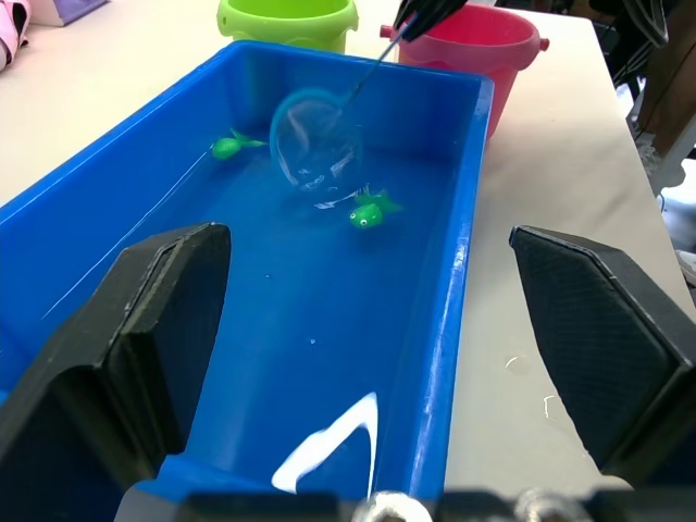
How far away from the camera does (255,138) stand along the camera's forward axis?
1.067ft

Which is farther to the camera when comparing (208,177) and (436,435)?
(208,177)

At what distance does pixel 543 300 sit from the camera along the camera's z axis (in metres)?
0.086

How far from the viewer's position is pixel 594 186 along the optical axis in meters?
0.340

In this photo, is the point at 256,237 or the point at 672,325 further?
the point at 256,237

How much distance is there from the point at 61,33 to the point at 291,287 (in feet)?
1.713

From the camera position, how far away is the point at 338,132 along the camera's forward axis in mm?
297

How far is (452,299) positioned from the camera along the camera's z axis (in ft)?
0.506

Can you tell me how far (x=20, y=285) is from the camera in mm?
185

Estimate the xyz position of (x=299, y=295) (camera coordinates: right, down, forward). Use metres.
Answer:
(-0.025, 0.018, 0.228)

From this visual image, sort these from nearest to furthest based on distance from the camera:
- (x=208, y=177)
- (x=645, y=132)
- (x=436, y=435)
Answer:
(x=436, y=435) → (x=208, y=177) → (x=645, y=132)

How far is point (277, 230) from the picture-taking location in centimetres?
26.4

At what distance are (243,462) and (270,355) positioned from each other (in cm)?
4.9

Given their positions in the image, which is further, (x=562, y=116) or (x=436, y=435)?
(x=562, y=116)

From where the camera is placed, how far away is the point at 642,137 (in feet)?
3.973

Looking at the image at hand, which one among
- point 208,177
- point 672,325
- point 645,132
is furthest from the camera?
point 645,132

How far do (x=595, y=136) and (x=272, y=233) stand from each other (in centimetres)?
32.4

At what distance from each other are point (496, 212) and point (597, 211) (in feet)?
0.271

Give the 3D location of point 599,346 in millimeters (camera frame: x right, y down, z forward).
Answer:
(41, 14, 68)

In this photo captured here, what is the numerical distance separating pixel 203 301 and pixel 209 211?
0.214 metres

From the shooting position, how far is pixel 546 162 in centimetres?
36.1

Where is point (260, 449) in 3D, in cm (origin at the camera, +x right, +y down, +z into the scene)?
(-3.5, 7.6, 17.3)
